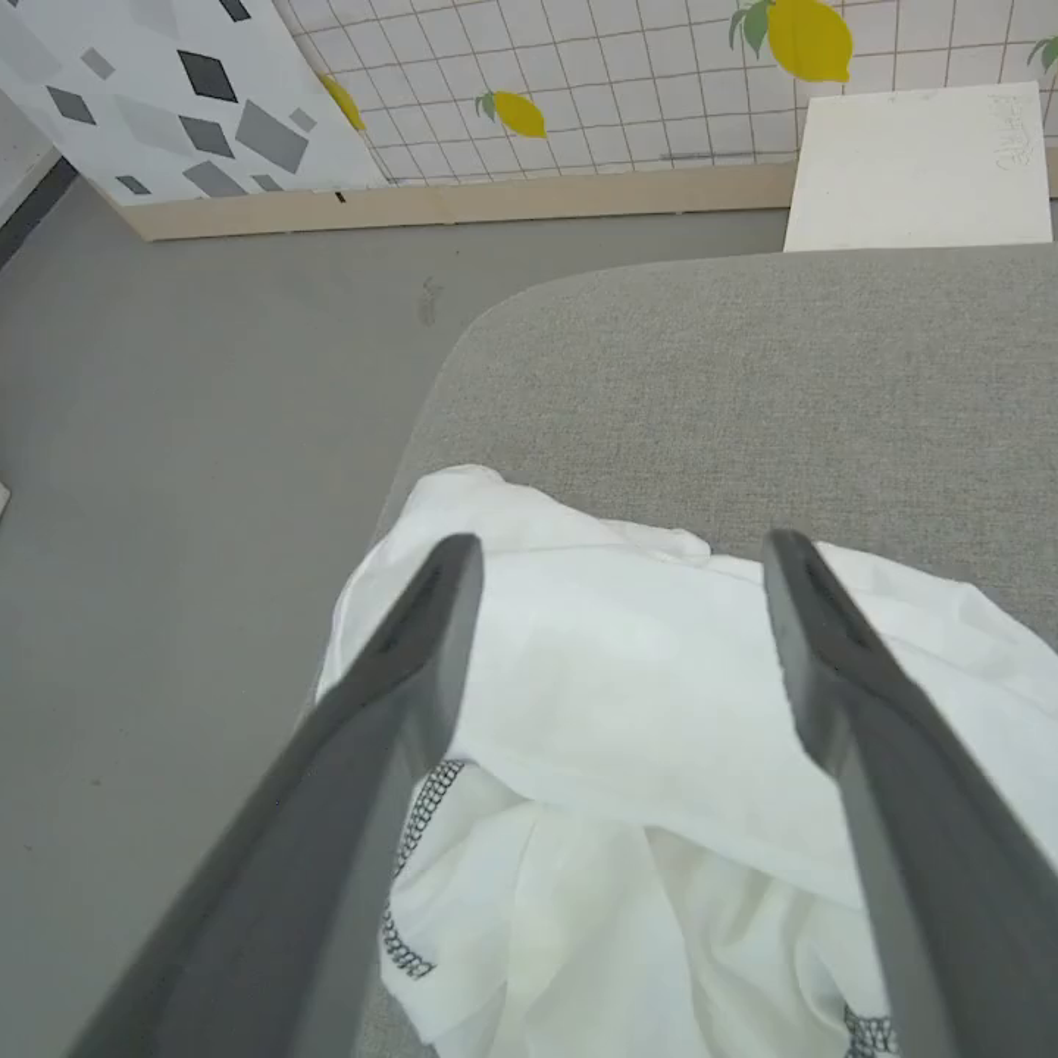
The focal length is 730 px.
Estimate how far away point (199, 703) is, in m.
0.792
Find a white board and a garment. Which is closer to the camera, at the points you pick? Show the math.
White board: pixel (923, 174), depth ~ 67.5 cm
Garment: pixel (629, 920), depth ~ 18.4 cm
Comparison: 18.4 < 67.5
Closer: garment
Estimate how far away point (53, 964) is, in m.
0.684
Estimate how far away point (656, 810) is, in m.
0.196
